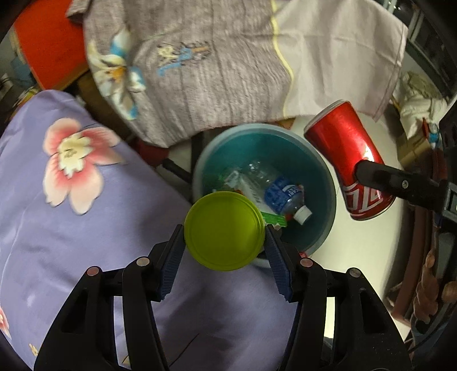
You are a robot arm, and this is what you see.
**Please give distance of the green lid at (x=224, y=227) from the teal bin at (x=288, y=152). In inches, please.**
About 10 inches apart.

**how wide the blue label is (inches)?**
About 2 inches, judging by the image.

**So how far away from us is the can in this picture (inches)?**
About 4 inches from the camera.

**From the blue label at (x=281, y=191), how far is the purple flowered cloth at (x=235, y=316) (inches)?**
~9 inches

